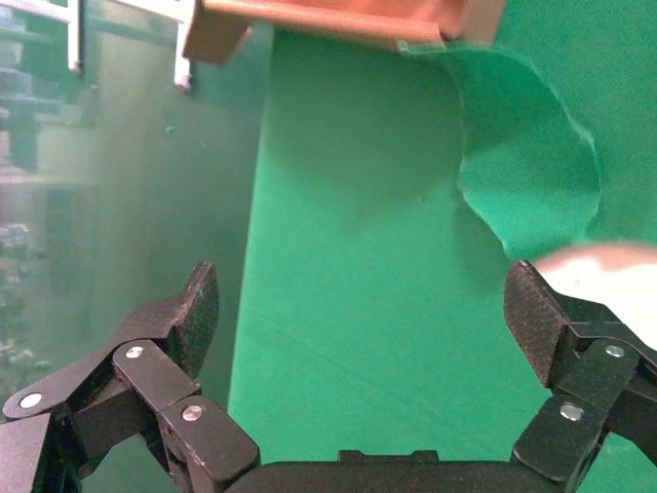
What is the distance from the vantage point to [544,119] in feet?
0.737

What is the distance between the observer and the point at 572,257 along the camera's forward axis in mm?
225

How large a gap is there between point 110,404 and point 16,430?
0.060 ft

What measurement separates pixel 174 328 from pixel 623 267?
0.206 meters

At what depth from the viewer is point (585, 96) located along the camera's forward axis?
0.701 ft

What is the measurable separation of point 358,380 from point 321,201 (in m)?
0.135

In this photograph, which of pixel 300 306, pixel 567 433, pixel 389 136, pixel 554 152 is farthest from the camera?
pixel 300 306

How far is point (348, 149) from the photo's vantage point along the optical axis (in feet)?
1.007

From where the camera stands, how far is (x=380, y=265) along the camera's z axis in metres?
0.304

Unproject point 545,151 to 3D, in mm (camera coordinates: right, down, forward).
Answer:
(112, -49, 227)

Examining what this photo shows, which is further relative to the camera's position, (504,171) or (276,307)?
(276,307)

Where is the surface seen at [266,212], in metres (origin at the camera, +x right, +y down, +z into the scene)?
(-0.051, -0.028, 0.368)

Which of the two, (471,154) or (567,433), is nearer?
(567,433)

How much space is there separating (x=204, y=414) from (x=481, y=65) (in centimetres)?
21.5

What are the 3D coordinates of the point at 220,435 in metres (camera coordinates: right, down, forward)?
(-0.019, 0.034, 0.080)

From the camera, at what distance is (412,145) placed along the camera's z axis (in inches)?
10.86

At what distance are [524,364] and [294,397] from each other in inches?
7.95

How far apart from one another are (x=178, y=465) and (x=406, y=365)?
23.3 centimetres

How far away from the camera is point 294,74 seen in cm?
32.8

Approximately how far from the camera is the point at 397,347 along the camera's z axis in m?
0.303

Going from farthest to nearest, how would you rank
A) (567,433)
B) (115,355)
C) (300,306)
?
(300,306), (115,355), (567,433)

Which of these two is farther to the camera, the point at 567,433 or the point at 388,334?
the point at 388,334

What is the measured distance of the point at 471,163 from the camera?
253mm
